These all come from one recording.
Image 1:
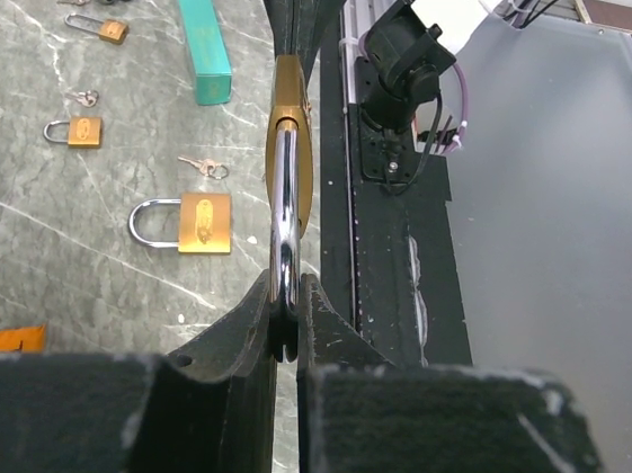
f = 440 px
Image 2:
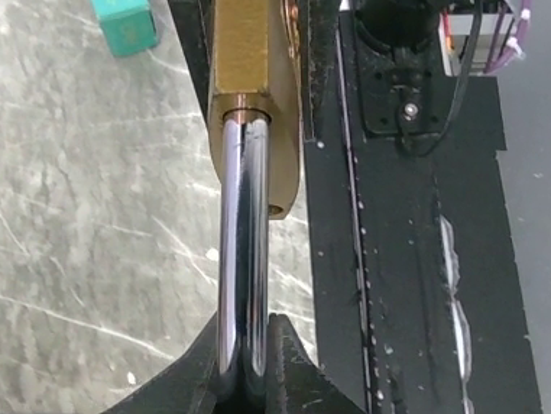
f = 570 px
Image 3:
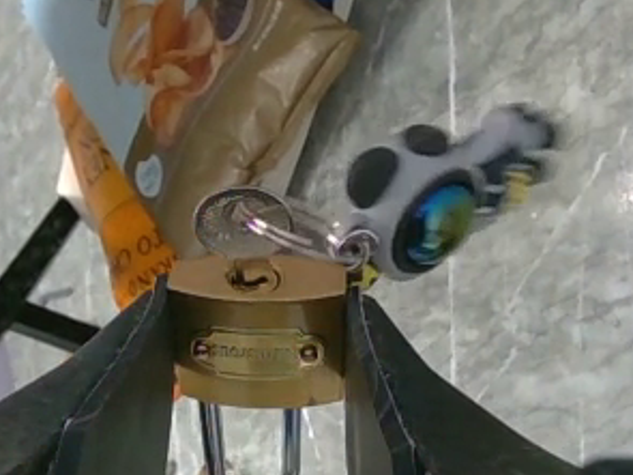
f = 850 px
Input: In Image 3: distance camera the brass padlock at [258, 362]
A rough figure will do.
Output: Depth: 4 inches.
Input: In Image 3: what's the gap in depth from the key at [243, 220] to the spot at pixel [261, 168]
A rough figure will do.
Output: It's 12 inches deeper.
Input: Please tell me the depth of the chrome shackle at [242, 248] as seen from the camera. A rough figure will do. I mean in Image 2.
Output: The chrome shackle at [242, 248] sits about 4 inches away.
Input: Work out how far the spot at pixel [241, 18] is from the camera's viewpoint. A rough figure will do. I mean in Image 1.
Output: Maybe 24 inches.
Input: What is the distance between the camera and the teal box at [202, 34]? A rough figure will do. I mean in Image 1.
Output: Its depth is about 20 inches.
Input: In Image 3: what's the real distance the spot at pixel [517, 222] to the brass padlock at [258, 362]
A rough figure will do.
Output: Roughly 13 inches.
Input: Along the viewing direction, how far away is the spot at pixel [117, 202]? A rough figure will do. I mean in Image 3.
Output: Around 23 inches.
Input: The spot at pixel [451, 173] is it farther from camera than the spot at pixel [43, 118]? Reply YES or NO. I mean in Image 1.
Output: YES
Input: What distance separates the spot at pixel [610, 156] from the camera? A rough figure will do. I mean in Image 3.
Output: Looks like 14 inches.
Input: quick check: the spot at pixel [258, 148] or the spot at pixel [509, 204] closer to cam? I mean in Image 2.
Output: The spot at pixel [258, 148] is the nearer one.
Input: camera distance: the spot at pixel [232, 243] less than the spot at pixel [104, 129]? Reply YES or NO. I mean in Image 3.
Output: YES
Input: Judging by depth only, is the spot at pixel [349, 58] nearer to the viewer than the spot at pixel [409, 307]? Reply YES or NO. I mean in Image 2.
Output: NO
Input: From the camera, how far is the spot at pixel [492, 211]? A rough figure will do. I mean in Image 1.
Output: Roughly 21 inches from the viewpoint.
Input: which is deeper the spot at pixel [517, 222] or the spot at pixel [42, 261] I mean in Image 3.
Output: The spot at pixel [42, 261] is further.
